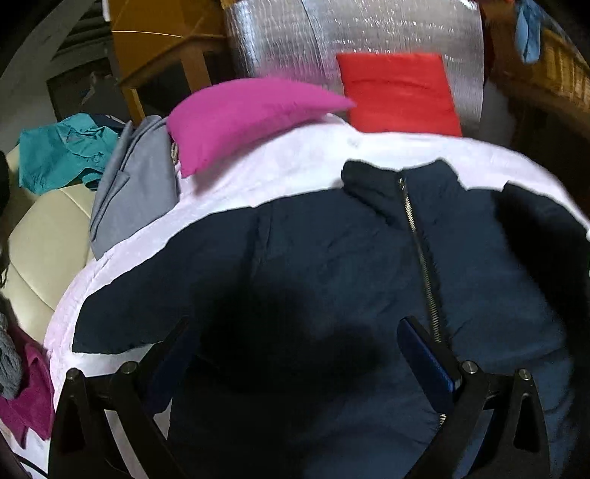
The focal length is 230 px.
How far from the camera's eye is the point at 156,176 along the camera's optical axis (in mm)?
458

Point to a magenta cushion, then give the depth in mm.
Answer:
(241, 113), 385 mm

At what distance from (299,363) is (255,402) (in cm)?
4.6

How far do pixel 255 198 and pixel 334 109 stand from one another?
274mm

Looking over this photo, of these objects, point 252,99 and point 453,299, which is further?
point 252,99

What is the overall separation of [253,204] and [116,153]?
0.423m

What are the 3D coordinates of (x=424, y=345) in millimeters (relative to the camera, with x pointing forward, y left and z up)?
(78, -54, -43)

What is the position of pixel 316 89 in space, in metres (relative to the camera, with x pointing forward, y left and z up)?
(0.433, -0.047, 0.334)

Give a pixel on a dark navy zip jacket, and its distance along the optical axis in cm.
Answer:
(335, 264), 22.4 cm

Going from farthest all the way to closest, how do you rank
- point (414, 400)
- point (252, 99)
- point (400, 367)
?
1. point (252, 99)
2. point (400, 367)
3. point (414, 400)

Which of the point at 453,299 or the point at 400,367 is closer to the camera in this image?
the point at 400,367

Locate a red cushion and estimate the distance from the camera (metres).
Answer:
(399,94), 0.551 metres

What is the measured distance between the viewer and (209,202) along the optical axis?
43.3 cm

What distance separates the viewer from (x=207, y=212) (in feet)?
1.266

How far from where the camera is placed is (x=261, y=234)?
10.15 inches

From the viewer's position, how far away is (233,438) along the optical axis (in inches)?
4.59

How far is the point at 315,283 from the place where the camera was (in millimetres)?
213

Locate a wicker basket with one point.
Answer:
[561, 68]

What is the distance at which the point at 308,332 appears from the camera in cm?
18.0

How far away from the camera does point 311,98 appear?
16.34 inches

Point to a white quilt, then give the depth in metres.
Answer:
[290,158], 0.450 metres

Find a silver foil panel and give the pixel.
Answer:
[354, 26]

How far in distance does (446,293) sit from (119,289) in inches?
15.27
